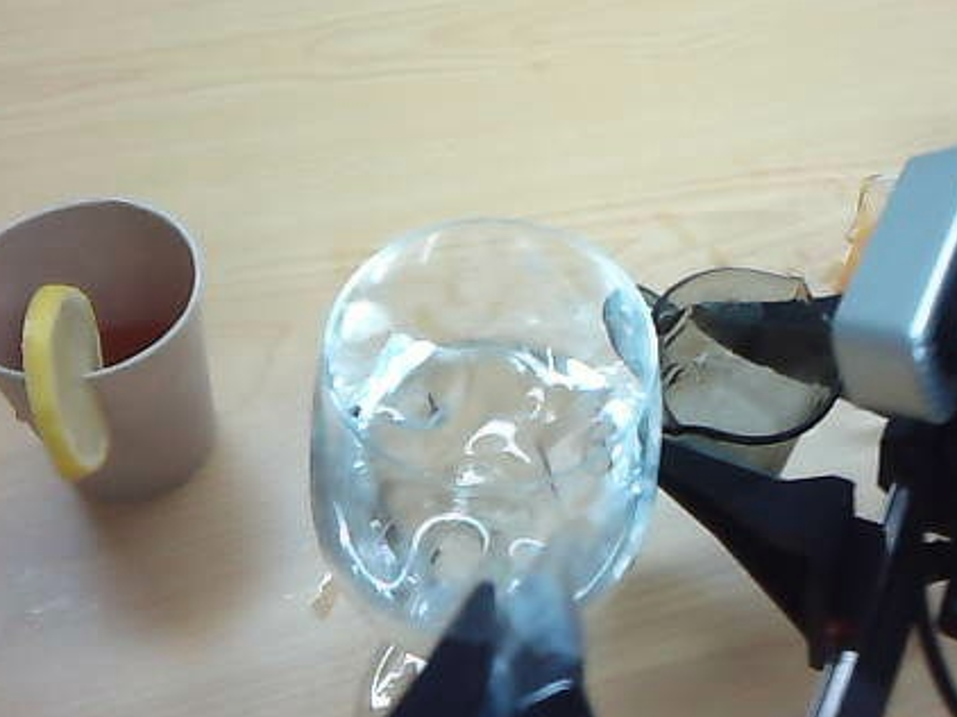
Would you say the lemon slice is left or right of the gripper?
left
Forward gap along the gripper's axis between gripper tips and the lemon slice, in inches? A rough figure will do. Just the number.
7
